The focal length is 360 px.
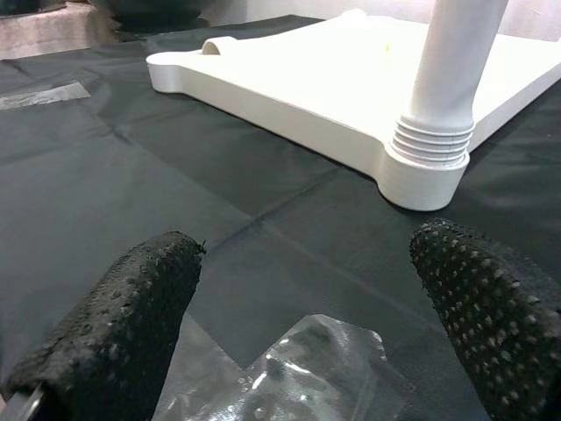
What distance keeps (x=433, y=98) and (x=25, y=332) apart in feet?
0.74

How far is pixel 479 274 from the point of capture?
73 mm

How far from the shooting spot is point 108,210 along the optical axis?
214mm

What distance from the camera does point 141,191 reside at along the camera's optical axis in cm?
23.4

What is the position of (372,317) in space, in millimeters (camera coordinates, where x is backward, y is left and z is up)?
(-158, -39, -50)

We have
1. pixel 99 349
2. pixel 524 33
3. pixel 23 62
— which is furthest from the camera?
pixel 524 33

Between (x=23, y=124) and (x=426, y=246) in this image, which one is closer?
(x=426, y=246)

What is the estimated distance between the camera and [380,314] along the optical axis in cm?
16.0

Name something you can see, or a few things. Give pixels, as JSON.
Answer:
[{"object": "crumpled clear plastic bag", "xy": [298, 373]}]

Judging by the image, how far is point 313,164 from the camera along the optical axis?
0.28 metres

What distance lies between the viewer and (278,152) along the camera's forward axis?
0.956ft

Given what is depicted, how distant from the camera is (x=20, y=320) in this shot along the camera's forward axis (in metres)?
0.15

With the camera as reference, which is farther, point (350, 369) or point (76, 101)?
point (76, 101)

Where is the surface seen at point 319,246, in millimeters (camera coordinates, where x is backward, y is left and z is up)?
(-197, -19, -23)

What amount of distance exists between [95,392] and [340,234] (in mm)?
164

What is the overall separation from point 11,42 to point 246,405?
1.10 meters

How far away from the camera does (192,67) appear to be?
0.38 meters

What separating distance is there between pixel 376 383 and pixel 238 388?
0.05m
